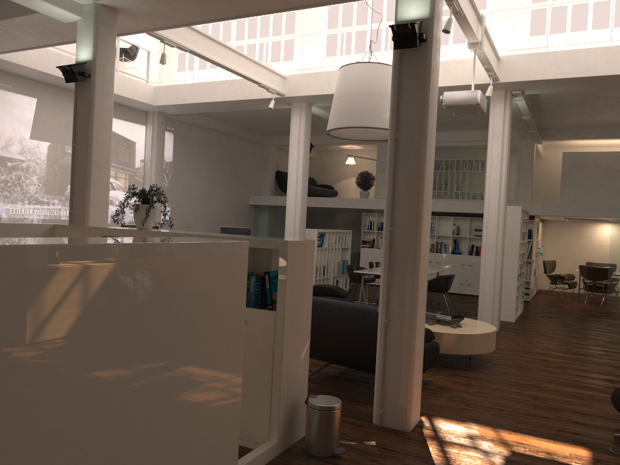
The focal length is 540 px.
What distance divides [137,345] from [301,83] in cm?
1011

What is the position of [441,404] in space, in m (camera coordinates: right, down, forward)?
(1.56, 2.05, 6.40)

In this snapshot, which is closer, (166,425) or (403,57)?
(166,425)

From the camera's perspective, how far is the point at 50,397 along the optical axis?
2657 millimetres

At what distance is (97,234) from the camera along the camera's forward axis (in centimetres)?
579

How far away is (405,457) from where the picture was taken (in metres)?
4.87

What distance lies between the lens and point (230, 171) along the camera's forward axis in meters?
19.3

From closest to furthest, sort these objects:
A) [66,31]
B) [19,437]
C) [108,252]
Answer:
[19,437] < [108,252] < [66,31]

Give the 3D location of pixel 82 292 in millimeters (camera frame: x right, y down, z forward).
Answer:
(-1183, 314, 2795)

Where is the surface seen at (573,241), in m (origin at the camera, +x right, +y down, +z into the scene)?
(9.68, 0.32, 19.75)

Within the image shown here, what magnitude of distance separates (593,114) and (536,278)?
623 cm

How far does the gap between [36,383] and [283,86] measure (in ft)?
35.5

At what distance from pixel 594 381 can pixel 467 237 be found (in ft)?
31.6

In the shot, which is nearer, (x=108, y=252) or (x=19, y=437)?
(x=19, y=437)

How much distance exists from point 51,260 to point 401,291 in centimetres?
365

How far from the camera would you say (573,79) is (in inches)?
395

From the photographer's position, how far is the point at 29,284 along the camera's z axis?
252 centimetres

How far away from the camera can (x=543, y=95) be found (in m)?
12.6

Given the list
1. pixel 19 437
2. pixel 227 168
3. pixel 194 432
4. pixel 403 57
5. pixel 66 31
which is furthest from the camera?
pixel 227 168

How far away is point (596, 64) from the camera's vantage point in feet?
31.7

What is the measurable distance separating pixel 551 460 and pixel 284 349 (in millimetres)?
2683

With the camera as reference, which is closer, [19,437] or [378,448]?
[19,437]

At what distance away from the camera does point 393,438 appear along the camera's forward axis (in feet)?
17.4
